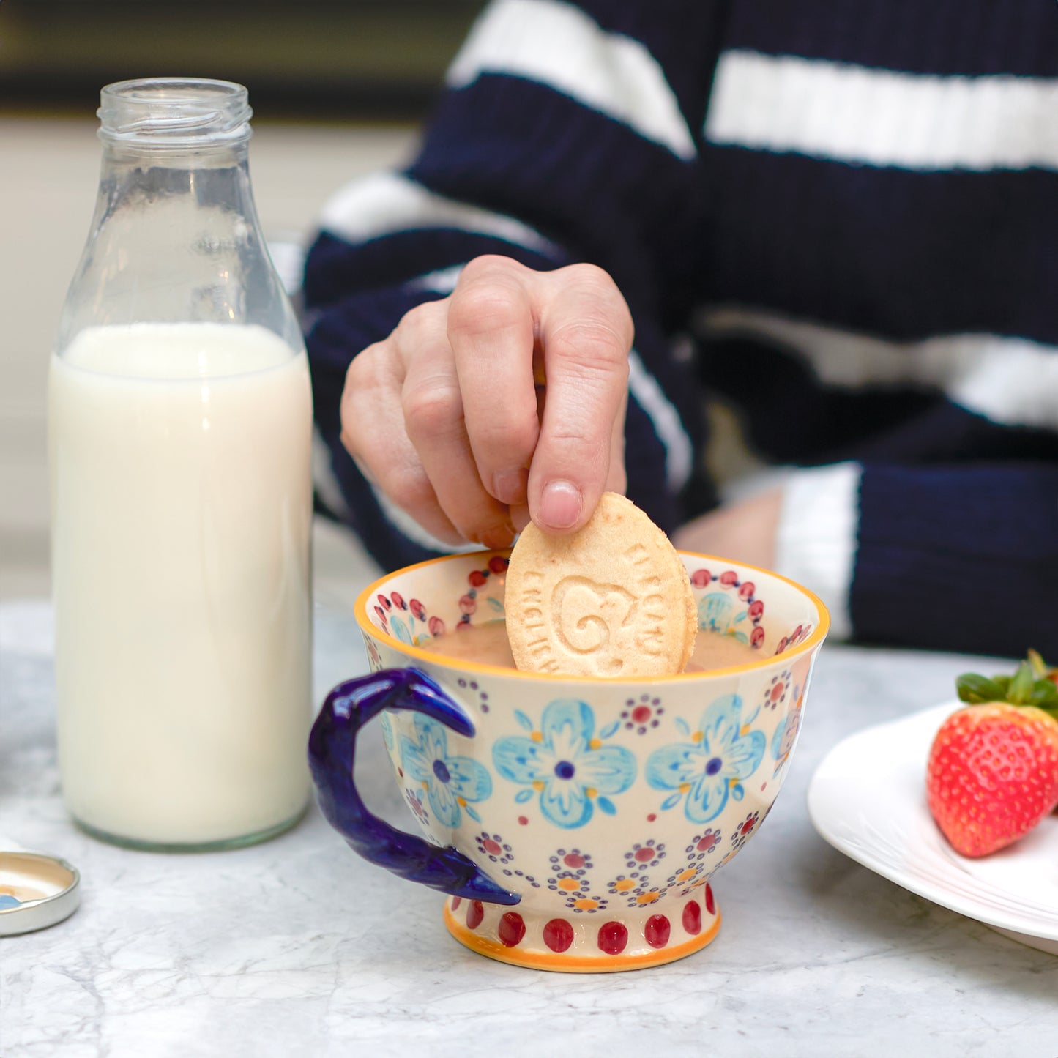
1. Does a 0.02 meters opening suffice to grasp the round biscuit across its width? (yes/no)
no
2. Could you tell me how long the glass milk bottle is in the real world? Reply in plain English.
Best guess, 0.209 meters.
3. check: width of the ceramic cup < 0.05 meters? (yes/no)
no
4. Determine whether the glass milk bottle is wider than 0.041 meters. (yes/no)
yes
